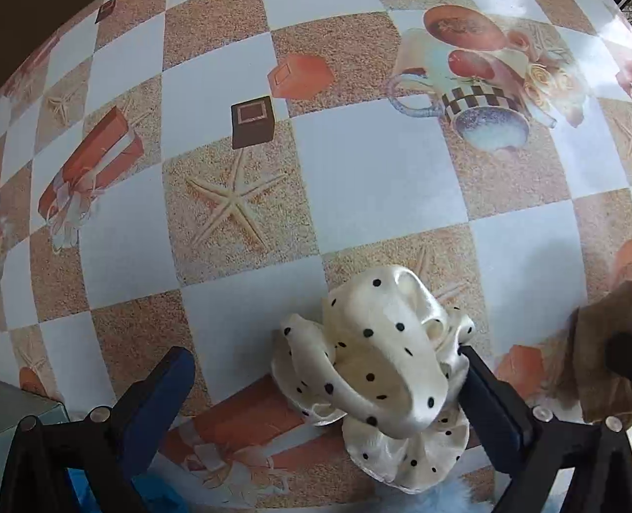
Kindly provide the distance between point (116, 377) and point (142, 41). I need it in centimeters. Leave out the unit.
20.7
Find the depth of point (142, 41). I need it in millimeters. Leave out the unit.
136
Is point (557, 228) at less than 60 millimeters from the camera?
no
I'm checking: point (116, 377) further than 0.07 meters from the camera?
yes
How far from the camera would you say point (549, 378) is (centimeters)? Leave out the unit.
10.9
